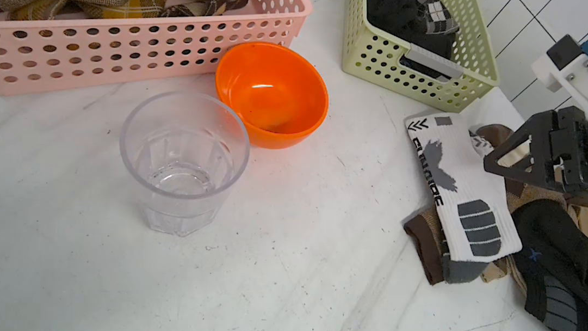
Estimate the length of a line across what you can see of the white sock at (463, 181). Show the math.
True size ≈ 18.9 cm
Edge pixels: (440, 114), (492, 261)
Size in the image = sqrt((492 - 440)^2 + (261 - 114)^2) = 156 px
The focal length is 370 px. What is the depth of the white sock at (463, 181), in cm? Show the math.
Distance = focal length * true size / size in the image = 370 * 18.9 / 156 = 44.8 cm
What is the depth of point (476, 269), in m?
0.38
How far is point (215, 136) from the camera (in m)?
0.30
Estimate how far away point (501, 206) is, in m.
0.42
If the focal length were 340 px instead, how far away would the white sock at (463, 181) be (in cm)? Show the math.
Distance = focal length * true size / size in the image = 340 * 18.9 / 156 = 41.2 cm
